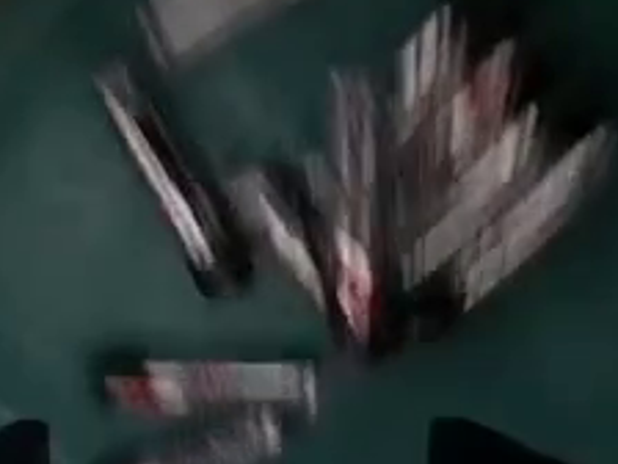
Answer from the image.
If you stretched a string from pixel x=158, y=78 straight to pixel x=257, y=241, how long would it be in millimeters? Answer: 33 mm
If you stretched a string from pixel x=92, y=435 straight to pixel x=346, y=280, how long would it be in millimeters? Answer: 62 mm
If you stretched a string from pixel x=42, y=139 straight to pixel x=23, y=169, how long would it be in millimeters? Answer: 7 mm
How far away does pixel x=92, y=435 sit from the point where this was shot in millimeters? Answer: 176 mm
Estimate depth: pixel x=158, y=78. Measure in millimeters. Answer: 144 mm
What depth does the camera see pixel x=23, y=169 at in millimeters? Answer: 148 mm
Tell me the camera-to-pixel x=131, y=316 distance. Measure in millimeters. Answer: 161 mm
